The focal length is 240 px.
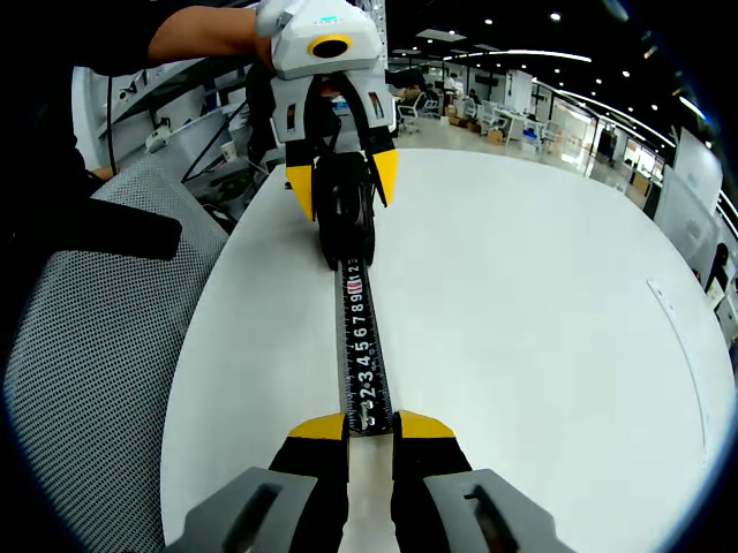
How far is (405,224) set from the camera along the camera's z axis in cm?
24.9

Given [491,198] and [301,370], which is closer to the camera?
[301,370]

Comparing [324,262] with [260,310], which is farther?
[324,262]

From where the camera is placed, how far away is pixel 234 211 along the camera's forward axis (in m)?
1.234

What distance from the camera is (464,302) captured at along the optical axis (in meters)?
0.179

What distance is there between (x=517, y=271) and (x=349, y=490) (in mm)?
217

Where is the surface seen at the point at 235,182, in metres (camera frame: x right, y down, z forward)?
(-0.872, -0.710, 1.278)

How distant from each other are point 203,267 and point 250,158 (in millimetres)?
962

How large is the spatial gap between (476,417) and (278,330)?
0.485 ft

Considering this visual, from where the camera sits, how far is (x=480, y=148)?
281.8 centimetres

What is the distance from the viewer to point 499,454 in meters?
0.105

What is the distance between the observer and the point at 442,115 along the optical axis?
3.768 meters

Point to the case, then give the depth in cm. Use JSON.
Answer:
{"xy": [343, 219], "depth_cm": 18.5}

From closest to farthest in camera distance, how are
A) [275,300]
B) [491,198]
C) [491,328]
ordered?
[491,328], [275,300], [491,198]

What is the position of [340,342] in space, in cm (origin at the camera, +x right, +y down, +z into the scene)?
(-2.1, 3.4, 16.2)

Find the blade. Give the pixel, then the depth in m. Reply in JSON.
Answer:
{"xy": [355, 345], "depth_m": 0.146}

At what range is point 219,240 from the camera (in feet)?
0.899

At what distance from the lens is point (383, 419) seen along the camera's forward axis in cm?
11.0

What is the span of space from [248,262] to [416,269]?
0.541ft
